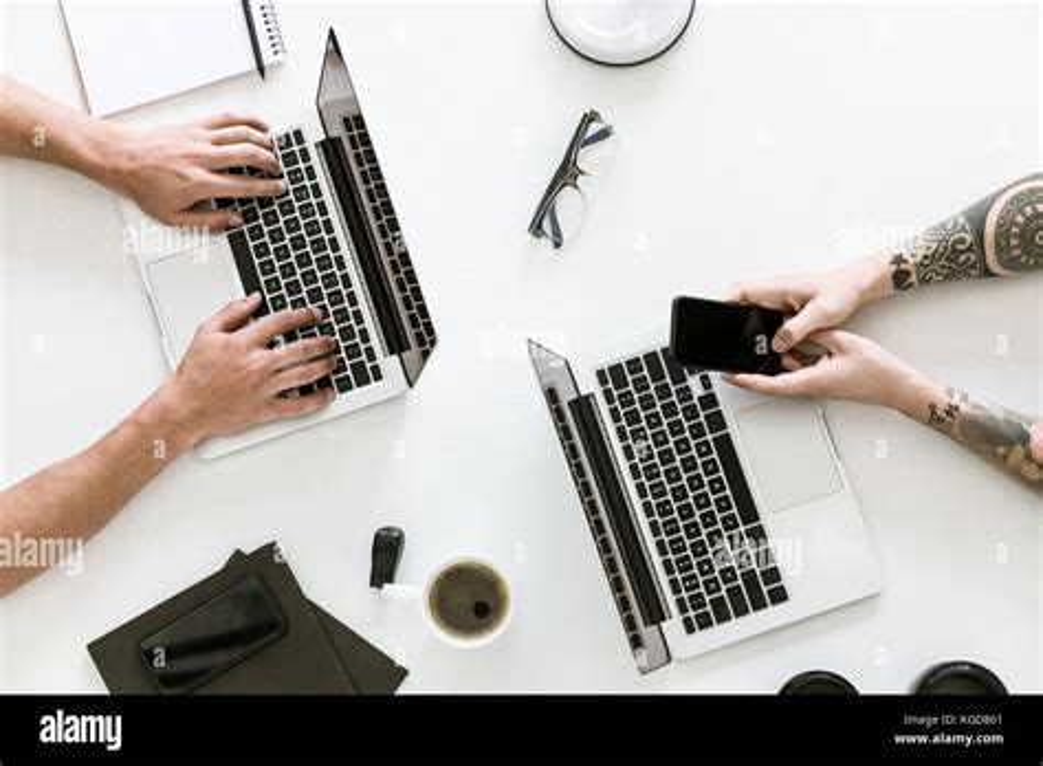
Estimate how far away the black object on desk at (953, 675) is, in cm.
141.6
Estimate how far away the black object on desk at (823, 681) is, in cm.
142.2
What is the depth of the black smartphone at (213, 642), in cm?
144.7
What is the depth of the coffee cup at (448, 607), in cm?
138.7
